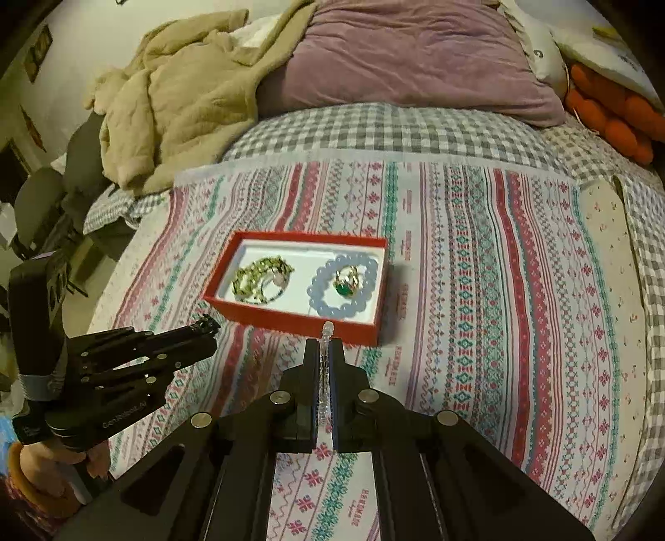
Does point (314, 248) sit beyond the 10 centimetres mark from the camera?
yes
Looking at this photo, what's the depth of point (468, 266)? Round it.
28 centimetres
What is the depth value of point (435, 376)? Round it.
23 centimetres
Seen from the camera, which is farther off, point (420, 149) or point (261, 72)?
point (261, 72)
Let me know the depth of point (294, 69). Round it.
51 centimetres
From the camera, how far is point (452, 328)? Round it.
25 centimetres
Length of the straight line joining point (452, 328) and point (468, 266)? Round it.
8 centimetres
